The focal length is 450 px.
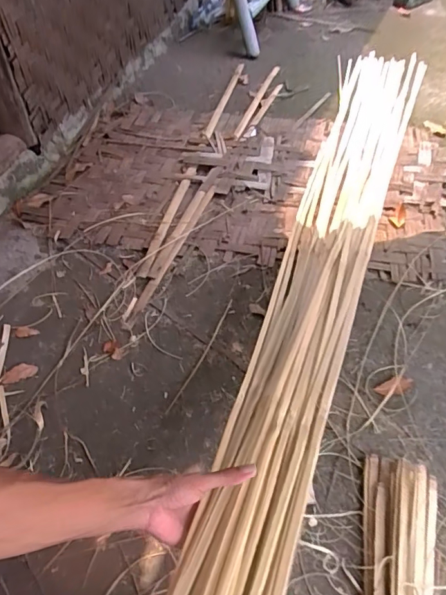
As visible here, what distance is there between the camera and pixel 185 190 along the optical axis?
130.9 centimetres

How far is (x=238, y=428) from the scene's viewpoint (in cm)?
62.9

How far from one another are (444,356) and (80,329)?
2.466 feet

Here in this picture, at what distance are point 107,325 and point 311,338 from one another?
17.55 inches

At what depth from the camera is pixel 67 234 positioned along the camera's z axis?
1.17m

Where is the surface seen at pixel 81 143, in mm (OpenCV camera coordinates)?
(-469, -499, 1440)

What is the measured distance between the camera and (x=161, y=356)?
94.0 cm

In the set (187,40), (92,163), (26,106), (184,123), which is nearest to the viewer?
(26,106)

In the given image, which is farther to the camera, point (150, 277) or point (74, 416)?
point (150, 277)

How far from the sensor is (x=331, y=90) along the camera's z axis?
173.0 cm

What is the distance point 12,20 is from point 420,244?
1.14 meters

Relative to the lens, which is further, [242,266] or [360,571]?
[242,266]

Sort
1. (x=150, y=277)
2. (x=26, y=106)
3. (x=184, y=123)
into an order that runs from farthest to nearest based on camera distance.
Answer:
(x=184, y=123) > (x=26, y=106) > (x=150, y=277)

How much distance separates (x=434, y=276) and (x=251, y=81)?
105.2cm

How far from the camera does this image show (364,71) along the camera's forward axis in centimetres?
180.1

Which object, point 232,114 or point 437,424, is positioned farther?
point 232,114

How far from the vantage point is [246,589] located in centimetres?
45.6

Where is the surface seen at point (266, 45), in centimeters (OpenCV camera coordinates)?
(16.1, -104.8, 200.7)

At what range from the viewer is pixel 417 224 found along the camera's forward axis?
123.1cm

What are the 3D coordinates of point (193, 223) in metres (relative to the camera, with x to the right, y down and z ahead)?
(-0.088, -0.192, 1.207)

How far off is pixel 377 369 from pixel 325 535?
0.35 meters

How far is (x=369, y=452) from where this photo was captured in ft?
2.69

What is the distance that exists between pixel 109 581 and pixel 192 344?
474 millimetres
